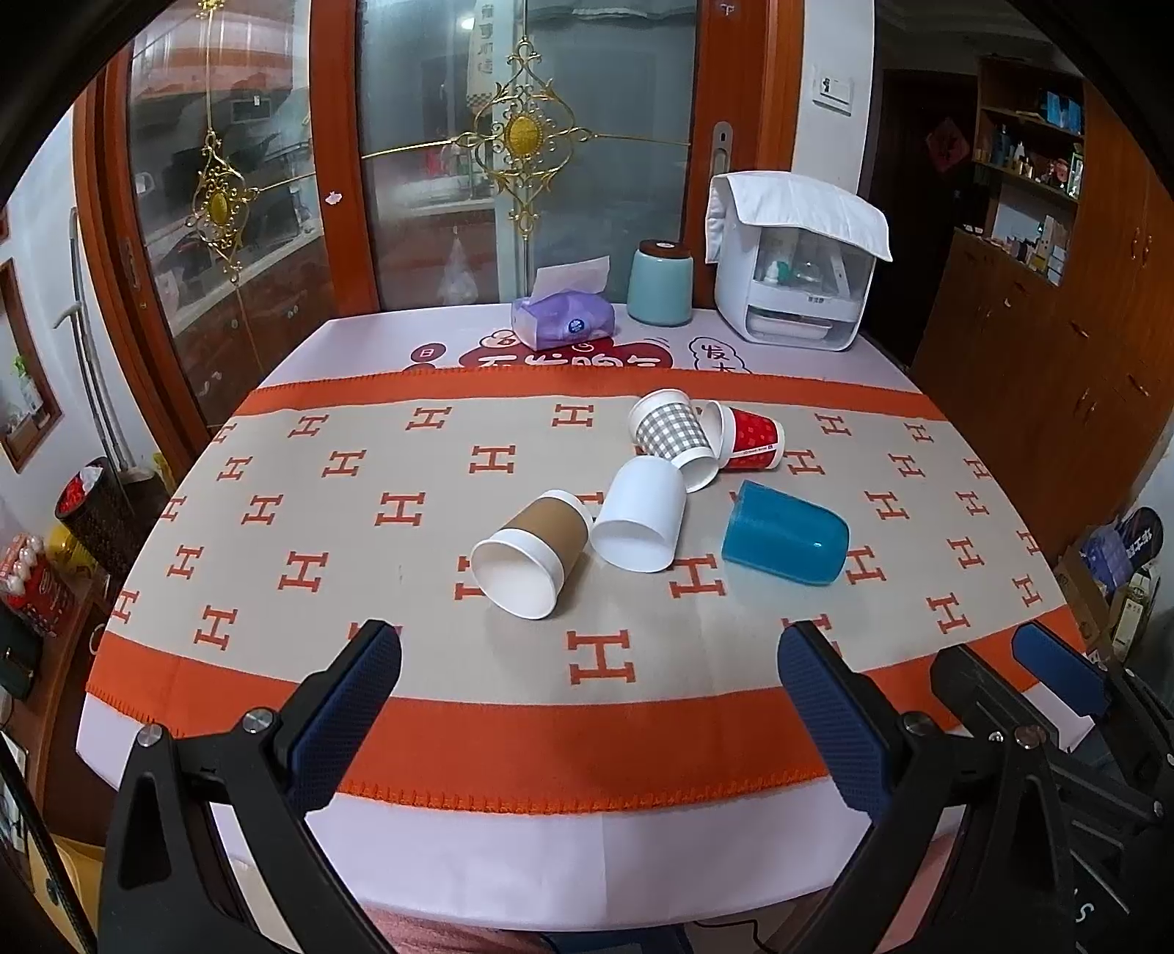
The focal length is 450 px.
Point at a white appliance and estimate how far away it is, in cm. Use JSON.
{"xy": [797, 246], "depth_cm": 59.3}
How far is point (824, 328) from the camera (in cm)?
67.6
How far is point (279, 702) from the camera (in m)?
0.26
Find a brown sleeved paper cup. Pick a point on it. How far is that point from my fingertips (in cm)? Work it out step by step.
Where the fingertips would meet: at (584, 616), depth ≈ 13.1 cm
Brown sleeved paper cup: at (519, 574), depth ≈ 33.7 cm
Forward = object depth - fingertip depth = 33.7 - 13.1 = 20.6 cm
Right of the fingertips ≈ -4.9 cm
Down from the fingertips ≈ 2.3 cm
Total distance = √(forward² + right² + down²) = √(20.6² + (-4.9)² + 2.3²) = 21.3 cm
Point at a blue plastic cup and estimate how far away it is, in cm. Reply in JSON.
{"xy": [780, 534], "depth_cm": 33.7}
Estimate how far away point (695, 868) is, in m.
0.20
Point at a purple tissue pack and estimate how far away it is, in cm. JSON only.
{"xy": [560, 319], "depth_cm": 62.6}
